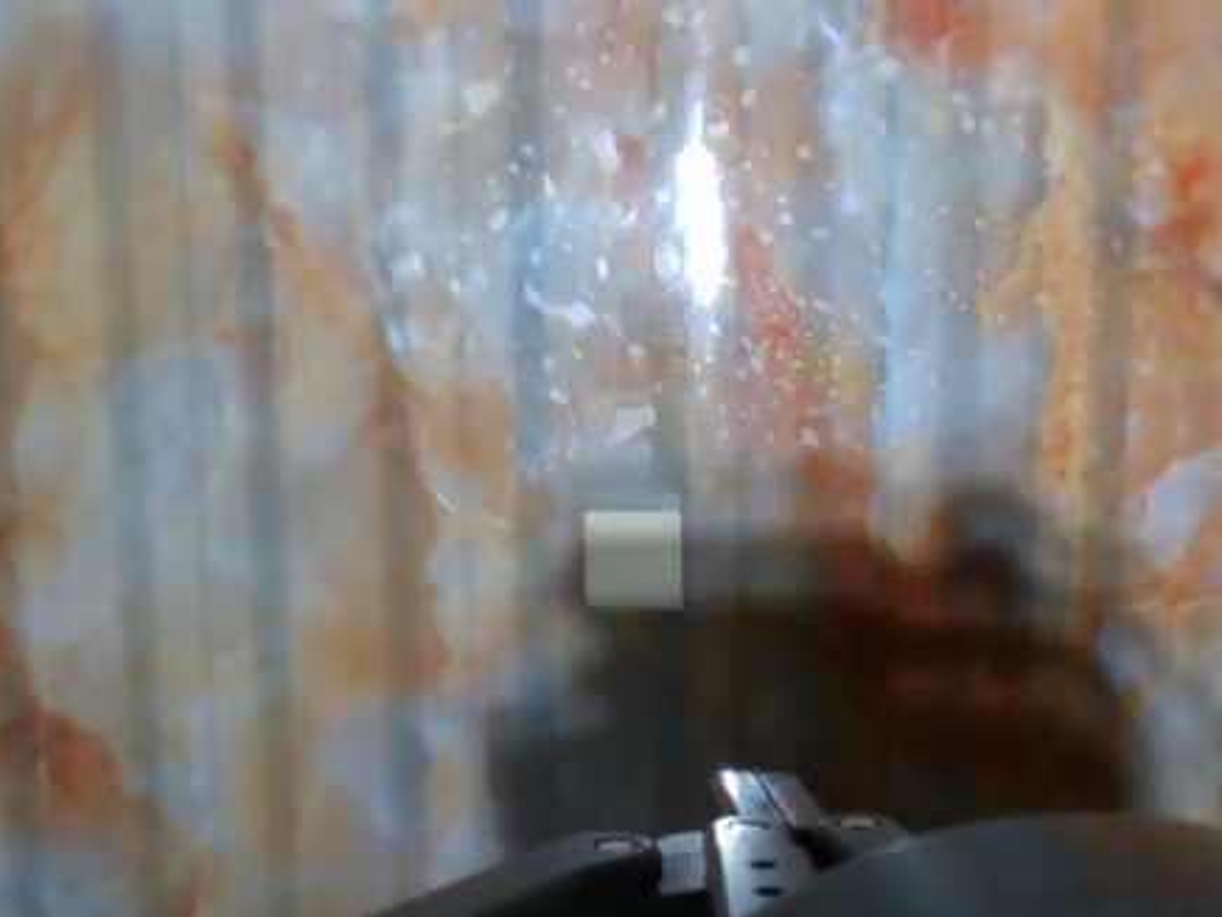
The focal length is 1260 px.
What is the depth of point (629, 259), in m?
0.406
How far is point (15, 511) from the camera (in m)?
0.432
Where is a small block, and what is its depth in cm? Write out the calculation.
Location: (629, 537)
Edges: (633, 511), (633, 607)
Size in pixels = 607 - 511 = 96 px
Physical size ≈ 2.9 cm
Distance = focal length × physical size / size in pixels = 1260 × 2.9 / 96 = 38.1 cm
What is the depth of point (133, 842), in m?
0.442
